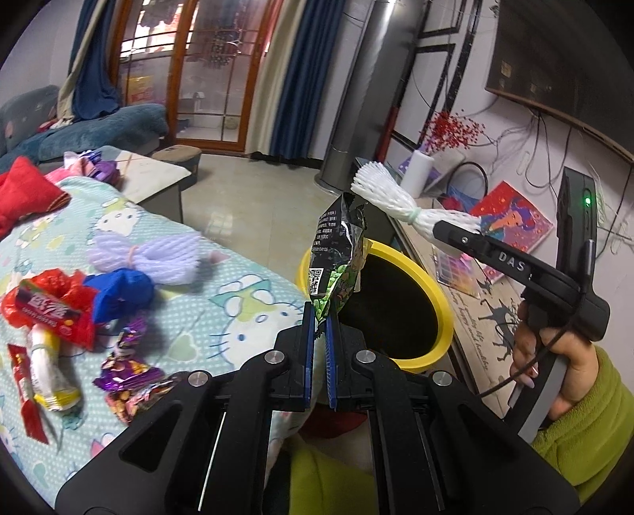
the spot at column 472, row 242 depth - 16.9cm
camera depth of the spot at column 215, row 320 - 20.9cm
depth to the spot at column 291, row 135 - 179.2cm
larger camera distance the spot at column 348, row 217 or the spot at column 275, row 98 - The spot at column 275, row 98
measured distance the spot at column 275, row 98 to the spot at column 291, row 135 - 33.7cm
the spot at column 291, row 214/the spot at column 241, row 270 farther from lens - The spot at column 291, row 214
dist the spot at column 472, row 242 to the spot at column 348, row 217 - 11.8cm
